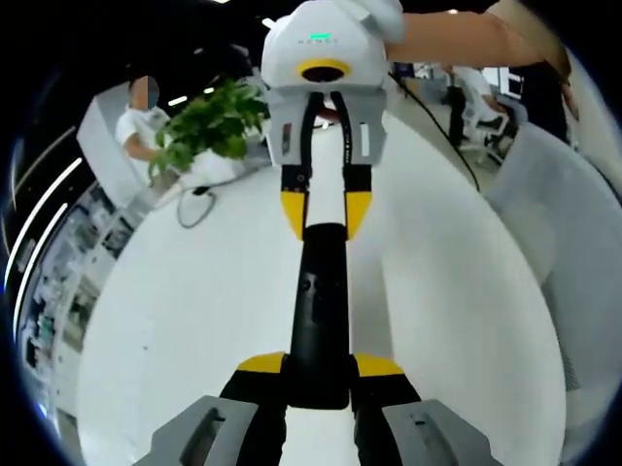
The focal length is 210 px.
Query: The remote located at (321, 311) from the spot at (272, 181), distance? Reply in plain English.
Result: Around 42.5 cm.
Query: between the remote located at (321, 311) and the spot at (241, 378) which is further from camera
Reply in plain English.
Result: The remote located at (321, 311) is deeper.
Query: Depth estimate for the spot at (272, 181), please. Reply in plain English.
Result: 46.9 cm from the camera.
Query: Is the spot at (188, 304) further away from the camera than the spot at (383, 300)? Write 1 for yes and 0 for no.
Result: 1
